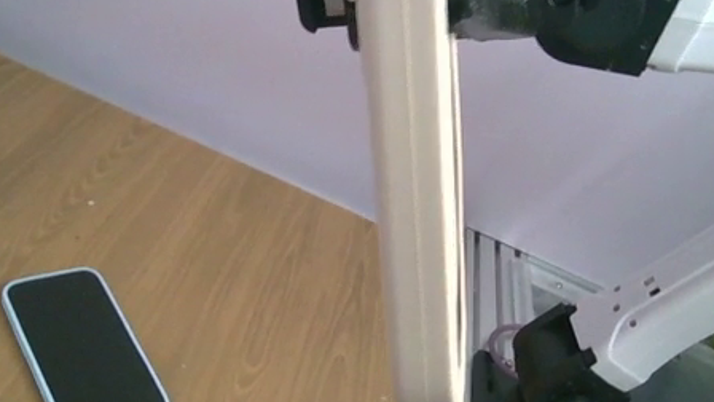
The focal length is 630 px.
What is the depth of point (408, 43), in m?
0.086
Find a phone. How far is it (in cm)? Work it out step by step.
Location: (102, 391)
Edge pixels: (34, 378), (131, 330)
Size in pixels = √((131 - 34)² + (378 - 330)²) = 108 px
Actual size ≈ 7.7 cm
Distance = focal length · actual size / size in pixels = 630 · 7.7 / 108 = 44.9 cm
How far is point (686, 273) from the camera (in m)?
0.423
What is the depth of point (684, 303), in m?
0.417
